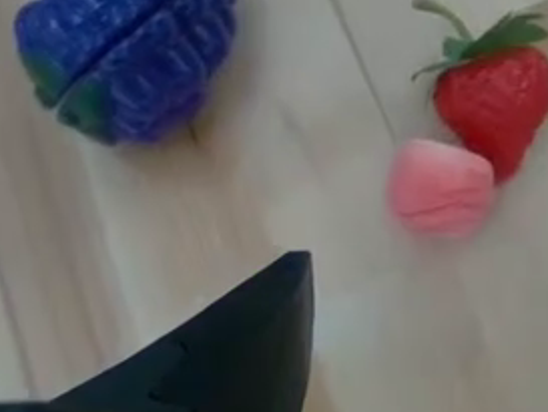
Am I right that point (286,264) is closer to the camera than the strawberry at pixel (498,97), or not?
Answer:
yep
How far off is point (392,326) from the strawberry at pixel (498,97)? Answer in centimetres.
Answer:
~6.8cm
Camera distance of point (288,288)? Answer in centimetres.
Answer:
~9.0cm
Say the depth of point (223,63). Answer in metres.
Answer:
~0.203m
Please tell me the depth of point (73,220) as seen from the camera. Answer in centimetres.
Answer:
~20.3cm
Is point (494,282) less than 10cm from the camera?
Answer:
nope
